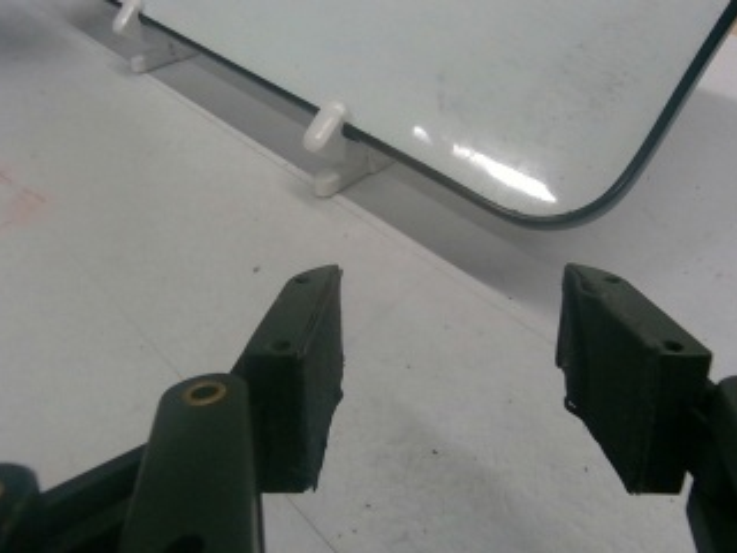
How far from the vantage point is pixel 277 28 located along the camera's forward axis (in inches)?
9.09

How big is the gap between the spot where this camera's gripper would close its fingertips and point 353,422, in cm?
5.7

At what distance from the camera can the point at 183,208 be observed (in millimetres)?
222

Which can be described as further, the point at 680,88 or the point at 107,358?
the point at 107,358

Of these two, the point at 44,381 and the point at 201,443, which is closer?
the point at 201,443

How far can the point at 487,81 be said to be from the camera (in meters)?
0.174

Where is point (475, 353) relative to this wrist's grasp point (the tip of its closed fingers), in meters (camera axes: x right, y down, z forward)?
(0.018, 0.017, 0.053)

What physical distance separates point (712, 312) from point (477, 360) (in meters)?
0.088

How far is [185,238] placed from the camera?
0.688ft

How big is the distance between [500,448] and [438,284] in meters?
0.065

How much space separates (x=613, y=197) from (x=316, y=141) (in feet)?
0.369

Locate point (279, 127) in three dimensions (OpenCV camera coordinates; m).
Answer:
(-0.045, -0.076, 0.261)

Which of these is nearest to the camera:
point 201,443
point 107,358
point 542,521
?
point 201,443

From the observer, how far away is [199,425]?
0.208 ft

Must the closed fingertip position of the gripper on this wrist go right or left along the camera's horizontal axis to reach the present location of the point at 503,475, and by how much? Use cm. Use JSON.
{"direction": "right", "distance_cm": 2.0}

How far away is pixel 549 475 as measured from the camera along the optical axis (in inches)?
5.34

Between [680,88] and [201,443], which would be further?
[680,88]

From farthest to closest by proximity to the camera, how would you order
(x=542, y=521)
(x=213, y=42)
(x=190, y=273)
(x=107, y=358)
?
(x=213, y=42), (x=190, y=273), (x=107, y=358), (x=542, y=521)

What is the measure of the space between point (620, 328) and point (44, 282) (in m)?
0.203

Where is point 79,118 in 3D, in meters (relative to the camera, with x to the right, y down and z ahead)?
(-0.153, -0.084, 0.277)

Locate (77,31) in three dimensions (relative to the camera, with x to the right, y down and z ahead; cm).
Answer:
(-19.7, -16.7, 35.3)

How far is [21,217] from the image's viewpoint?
0.225 metres

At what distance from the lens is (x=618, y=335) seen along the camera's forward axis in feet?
0.256

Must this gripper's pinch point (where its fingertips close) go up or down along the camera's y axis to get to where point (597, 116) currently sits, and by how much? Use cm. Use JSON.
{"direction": "up", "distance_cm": 5.9}

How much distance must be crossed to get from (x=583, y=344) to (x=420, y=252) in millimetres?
111

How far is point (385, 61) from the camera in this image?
7.78 inches
